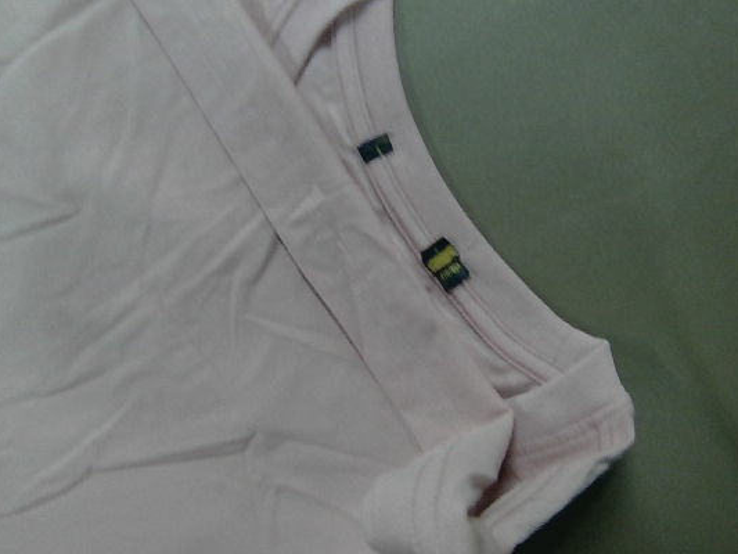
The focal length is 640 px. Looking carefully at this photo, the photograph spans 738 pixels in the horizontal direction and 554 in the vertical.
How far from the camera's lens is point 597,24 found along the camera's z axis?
0.744 feet

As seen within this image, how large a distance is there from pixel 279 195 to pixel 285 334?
0.178 ft

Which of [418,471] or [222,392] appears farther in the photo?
[222,392]

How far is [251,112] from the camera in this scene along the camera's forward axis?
0.826 ft

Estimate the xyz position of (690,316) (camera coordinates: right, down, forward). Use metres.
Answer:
(0.113, 0.014, 0.221)

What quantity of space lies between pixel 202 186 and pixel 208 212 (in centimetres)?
1.1

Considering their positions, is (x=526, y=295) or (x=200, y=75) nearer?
(x=526, y=295)

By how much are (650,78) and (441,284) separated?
104 millimetres

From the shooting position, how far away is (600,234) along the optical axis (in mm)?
227

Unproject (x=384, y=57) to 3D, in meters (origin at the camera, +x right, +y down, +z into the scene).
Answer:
(0.006, -0.083, 0.243)

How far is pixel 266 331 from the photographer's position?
0.256 meters

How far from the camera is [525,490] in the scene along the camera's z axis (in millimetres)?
229

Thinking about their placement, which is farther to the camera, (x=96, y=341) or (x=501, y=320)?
(x=96, y=341)

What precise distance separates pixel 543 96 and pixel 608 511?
15.2 cm

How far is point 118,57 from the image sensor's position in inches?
10.59

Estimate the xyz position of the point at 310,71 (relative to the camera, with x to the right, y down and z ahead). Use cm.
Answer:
(-2.2, -7.9, 24.8)

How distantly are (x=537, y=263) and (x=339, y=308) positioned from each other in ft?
0.251

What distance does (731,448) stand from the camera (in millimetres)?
219

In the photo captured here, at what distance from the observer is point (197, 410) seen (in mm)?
261

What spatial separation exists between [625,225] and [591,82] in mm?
53

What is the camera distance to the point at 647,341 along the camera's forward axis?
0.224m
